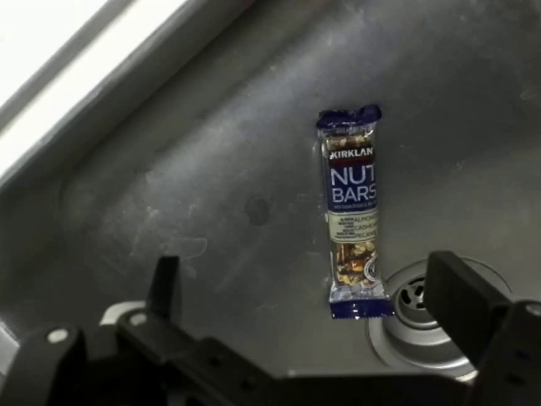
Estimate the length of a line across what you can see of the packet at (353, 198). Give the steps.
True size ≈ 15.8 cm
Opposite edges: (348, 110), (360, 317)
Size in pixels = sqrt((360 - 348)^2 + (317 - 110)^2) = 207 px
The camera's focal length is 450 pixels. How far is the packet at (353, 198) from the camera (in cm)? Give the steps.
Distance = focal length * true size / size in pixels = 450 * 15.8 / 207 = 34.3 cm
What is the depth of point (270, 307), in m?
0.37
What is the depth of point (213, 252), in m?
0.36
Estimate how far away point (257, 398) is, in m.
0.08
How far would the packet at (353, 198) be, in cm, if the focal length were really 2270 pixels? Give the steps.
Distance = focal length * true size / size in pixels = 2270 * 15.8 / 207 = 173.3 cm
